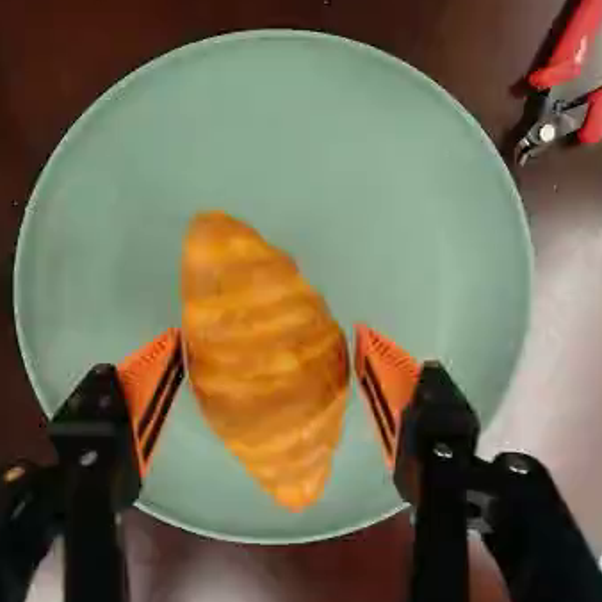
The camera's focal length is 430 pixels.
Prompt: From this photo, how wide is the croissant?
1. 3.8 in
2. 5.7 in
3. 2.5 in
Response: 3

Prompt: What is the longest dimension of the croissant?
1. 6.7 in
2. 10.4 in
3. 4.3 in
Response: 3

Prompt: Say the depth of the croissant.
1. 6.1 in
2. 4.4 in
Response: 1

